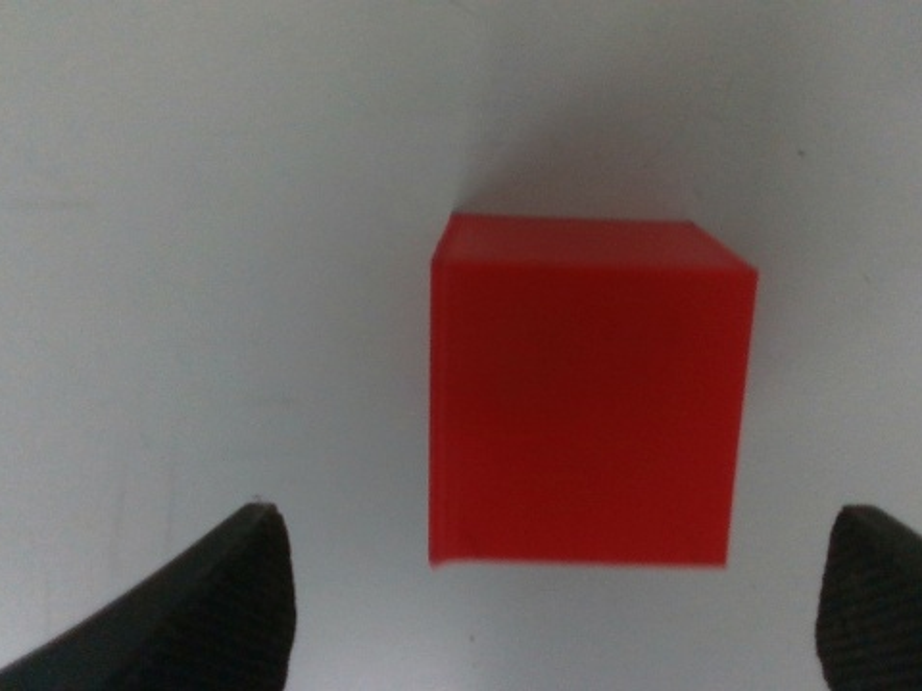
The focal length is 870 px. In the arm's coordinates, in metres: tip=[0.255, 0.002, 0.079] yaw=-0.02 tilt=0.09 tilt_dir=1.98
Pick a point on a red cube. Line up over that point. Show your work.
Red cube: at (588, 392)
Going straight down, the gripper lands at: (556, 495)
Error right in the image ≈ 0.005 m
Error up in the image ≈ 0.018 m
Image right, in the arm's axes = (cos(yaw), sin(yaw)) = (cos(-0.02), sin(-0.02)) = (1.000, -0.020)
Image up, in the arm's axes = (-sin(yaw), cos(yaw)) = (0.020, 1.000)
Move = error right · image right + error up · image up = 0.005 · (1.000, -0.020) + 0.018 · (0.020, 1.000) = (0.005, 0.018) m
Target = tip + move = (0.255, 0.002) + (0.005, 0.018) = (0.260, 0.020) m
Length of the move = √(0.005² + 0.018²) = 0.019 m
Lined up already (within 0.02 m)? 0.019 < 0.02, so yes
